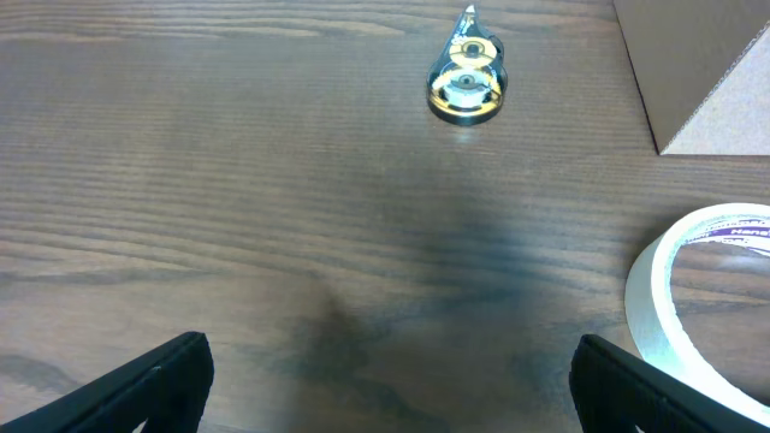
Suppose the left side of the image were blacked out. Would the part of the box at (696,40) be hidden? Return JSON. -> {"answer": "no"}
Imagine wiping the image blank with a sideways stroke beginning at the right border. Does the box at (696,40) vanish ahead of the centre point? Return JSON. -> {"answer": "yes"}
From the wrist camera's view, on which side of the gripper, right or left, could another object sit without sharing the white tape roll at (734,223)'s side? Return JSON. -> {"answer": "left"}
